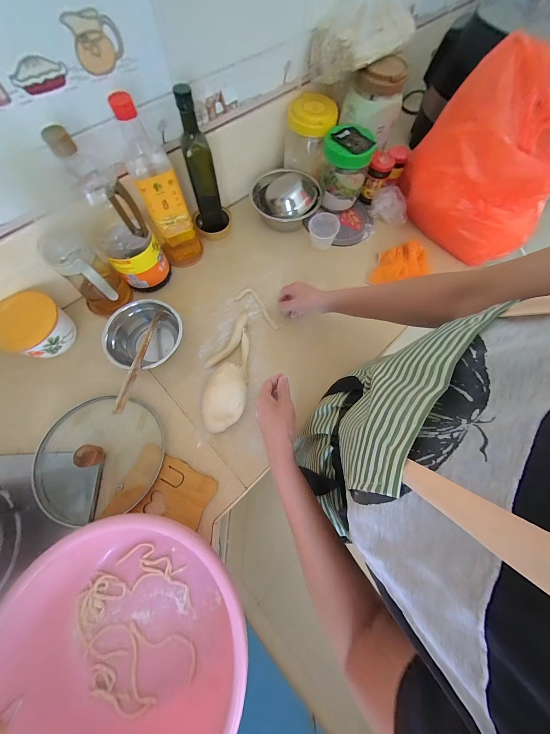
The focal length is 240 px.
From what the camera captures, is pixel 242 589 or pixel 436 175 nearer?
pixel 436 175

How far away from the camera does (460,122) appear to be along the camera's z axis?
17.46 inches

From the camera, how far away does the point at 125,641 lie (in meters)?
0.368

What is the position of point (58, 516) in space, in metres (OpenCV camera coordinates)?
(-0.375, 0.259, 0.411)

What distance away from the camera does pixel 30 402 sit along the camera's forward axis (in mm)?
491

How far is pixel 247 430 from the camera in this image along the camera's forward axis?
0.478 metres

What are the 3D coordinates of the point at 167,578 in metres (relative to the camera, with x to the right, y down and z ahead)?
(-0.176, 0.345, 0.389)

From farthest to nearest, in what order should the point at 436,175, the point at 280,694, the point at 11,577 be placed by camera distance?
the point at 280,694 > the point at 436,175 > the point at 11,577

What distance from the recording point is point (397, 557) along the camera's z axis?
166mm

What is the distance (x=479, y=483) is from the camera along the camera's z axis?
14.0cm

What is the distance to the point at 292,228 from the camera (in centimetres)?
66.3

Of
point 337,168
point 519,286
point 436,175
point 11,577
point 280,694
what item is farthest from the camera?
point 280,694

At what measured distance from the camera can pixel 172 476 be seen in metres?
0.445

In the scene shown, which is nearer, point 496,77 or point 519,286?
point 519,286

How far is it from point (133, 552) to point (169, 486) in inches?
4.22

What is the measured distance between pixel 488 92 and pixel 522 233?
0.316 m

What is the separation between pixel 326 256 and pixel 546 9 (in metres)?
0.702

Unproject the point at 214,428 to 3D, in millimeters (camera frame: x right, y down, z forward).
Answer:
(-117, 119, 459)

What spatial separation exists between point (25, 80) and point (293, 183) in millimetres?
488

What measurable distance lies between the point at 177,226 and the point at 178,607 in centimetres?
72.0

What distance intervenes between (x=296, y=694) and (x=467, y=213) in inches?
67.40

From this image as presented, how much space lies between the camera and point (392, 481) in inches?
7.10

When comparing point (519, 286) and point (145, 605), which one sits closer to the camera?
point (519, 286)
